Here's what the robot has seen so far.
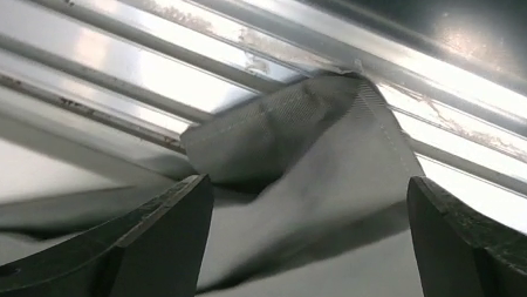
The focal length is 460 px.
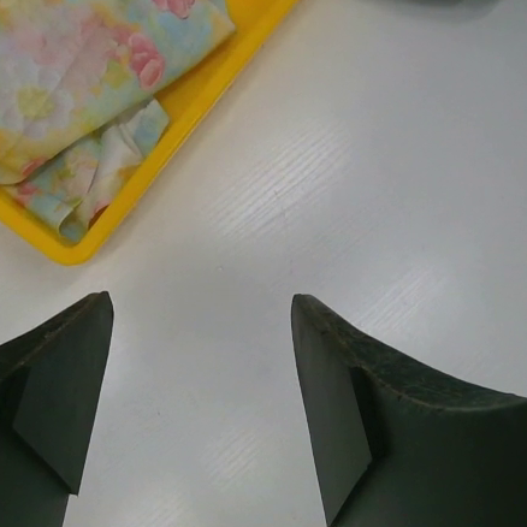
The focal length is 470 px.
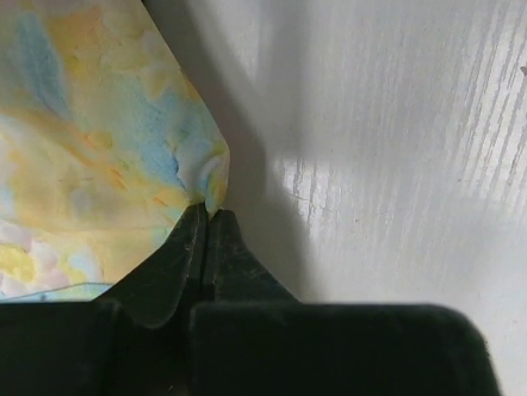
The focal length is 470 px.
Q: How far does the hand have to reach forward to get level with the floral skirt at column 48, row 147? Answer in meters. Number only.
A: 0.029
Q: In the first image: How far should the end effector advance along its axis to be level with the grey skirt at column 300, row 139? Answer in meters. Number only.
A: 0.052
